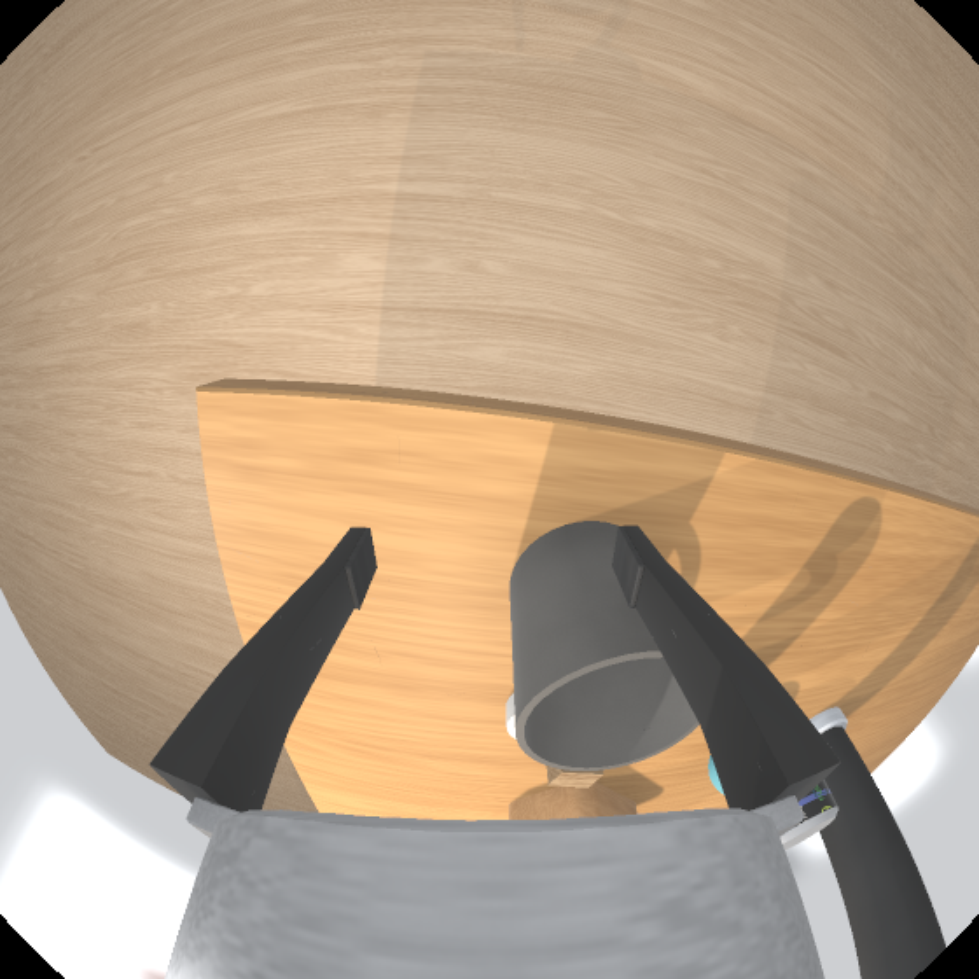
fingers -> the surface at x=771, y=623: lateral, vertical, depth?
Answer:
right 18.7cm, down 9.8cm, forward 4.9cm
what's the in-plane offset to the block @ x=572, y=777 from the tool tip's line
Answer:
right 6.2cm, down 23.3cm
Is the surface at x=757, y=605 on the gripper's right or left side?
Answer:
right
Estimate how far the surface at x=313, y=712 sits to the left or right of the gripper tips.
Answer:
left 13.5cm
